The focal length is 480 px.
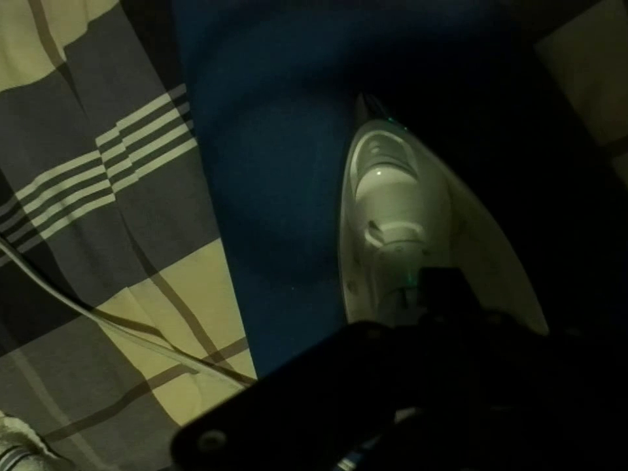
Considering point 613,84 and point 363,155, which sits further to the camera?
point 613,84

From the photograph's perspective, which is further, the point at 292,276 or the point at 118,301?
the point at 118,301

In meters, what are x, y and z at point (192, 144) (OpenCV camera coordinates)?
(-0.079, -0.060, 0.324)

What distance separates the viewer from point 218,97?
303 millimetres

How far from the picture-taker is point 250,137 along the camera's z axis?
0.303 m

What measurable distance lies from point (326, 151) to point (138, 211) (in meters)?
0.144

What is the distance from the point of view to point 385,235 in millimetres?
197

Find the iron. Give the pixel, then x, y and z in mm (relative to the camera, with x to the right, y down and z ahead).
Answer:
(396, 206), at (36, -13, 205)

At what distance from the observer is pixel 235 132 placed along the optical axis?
305 millimetres

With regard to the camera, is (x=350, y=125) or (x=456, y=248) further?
(x=350, y=125)

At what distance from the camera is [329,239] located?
0.311 meters

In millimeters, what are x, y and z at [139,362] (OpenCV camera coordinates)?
(-138, 101, 395)

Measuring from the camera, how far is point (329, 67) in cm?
28.4

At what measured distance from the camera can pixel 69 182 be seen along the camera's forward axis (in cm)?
35.7

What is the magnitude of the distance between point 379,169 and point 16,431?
0.417 m

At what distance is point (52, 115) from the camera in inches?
13.75

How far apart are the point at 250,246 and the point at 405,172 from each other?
5.55 inches

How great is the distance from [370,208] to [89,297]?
0.264 m
